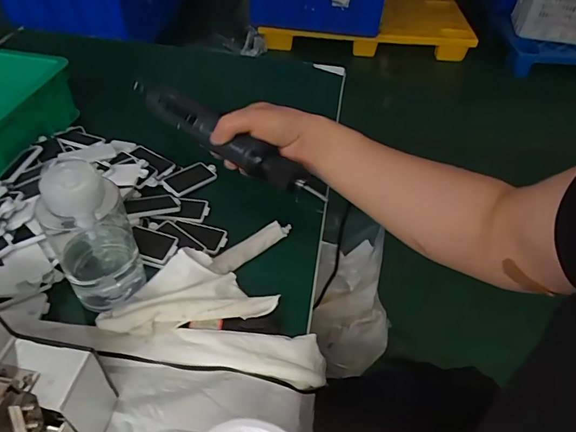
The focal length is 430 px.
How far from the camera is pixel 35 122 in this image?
51.3 centimetres

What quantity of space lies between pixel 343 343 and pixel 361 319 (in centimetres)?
8.0

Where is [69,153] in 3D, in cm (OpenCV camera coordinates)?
(-25.7, -7.4, 50.5)

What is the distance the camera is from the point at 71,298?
1.289 feet

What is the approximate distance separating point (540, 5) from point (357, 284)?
2.050m

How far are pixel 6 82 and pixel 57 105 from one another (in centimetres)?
8.9

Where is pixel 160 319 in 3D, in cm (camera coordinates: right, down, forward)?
(-10.9, 8.9, 36.7)

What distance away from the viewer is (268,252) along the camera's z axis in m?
0.440

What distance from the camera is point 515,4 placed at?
231.0 centimetres

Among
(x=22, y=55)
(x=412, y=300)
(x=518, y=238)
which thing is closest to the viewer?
(x=518, y=238)

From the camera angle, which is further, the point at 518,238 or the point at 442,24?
the point at 442,24

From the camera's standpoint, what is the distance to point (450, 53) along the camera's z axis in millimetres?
2166

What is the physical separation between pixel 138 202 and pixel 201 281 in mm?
131

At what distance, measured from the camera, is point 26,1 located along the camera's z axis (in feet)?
5.139

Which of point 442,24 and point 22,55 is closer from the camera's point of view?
point 22,55

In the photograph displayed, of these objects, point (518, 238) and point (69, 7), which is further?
point (69, 7)

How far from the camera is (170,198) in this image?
481 mm

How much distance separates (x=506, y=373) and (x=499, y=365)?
0.029m

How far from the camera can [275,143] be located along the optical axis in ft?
1.498

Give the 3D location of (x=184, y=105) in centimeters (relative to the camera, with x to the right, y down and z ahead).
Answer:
(-11.9, -12.8, 49.6)

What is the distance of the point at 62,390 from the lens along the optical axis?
297mm

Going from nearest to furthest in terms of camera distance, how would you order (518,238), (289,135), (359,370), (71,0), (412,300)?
(518,238) → (289,135) → (359,370) → (412,300) → (71,0)

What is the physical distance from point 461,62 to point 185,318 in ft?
7.351
